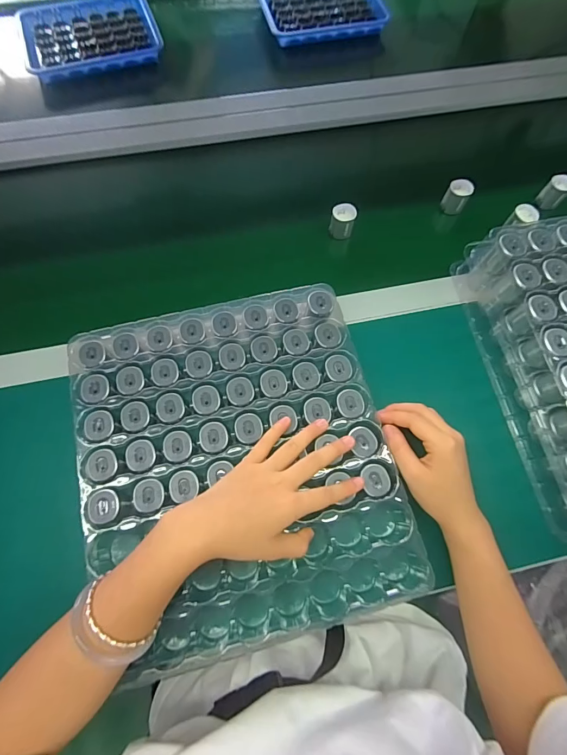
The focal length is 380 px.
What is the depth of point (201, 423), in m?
0.359
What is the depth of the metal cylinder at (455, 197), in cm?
52.1
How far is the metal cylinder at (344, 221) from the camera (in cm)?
49.8
